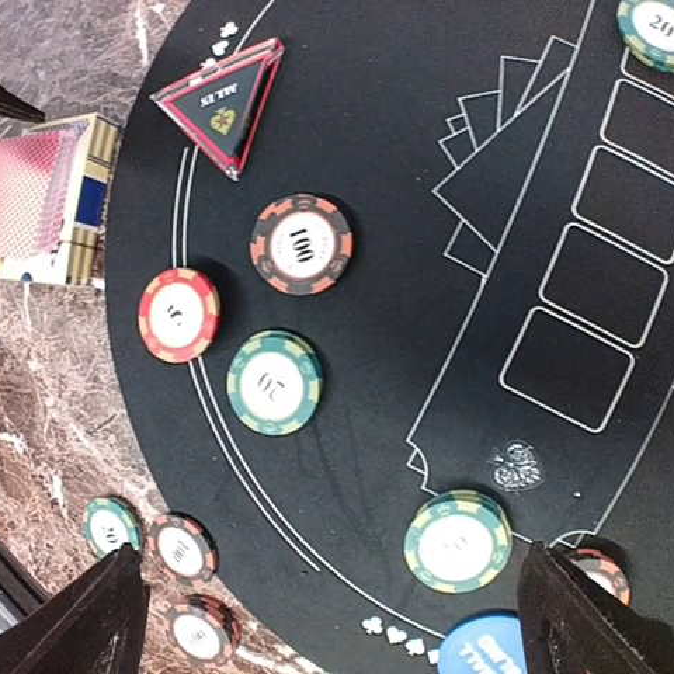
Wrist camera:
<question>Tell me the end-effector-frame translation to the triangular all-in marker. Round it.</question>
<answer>Left by 0.05 m, up by 0.10 m, forward by 0.16 m</answer>
